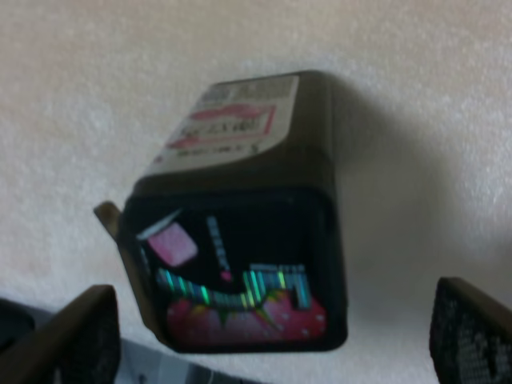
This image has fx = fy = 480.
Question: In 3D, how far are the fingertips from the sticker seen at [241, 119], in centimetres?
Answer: About 5.0 centimetres

